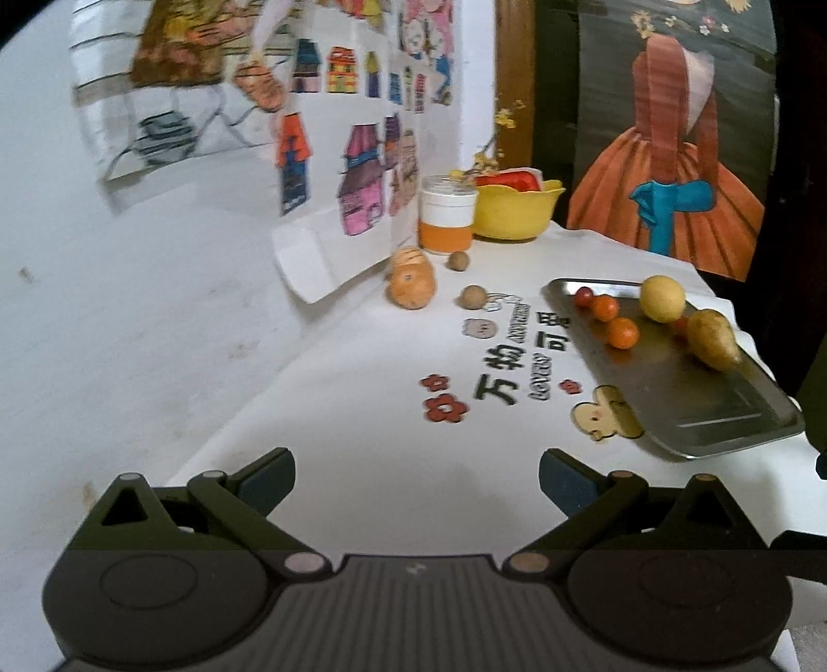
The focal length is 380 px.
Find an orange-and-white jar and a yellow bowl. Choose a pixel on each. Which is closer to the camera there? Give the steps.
Orange-and-white jar: pixel (446, 199), depth ≈ 49.5 cm
Yellow bowl: pixel (506, 213), depth ≈ 55.6 cm
Depths: 49.5 < 55.6
Closer to the camera: orange-and-white jar
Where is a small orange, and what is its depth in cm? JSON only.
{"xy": [624, 332], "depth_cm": 32.5}
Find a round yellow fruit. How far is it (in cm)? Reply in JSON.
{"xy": [661, 295], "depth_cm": 36.3}
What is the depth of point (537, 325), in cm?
37.4
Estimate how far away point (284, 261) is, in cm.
27.4
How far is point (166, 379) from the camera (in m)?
0.194
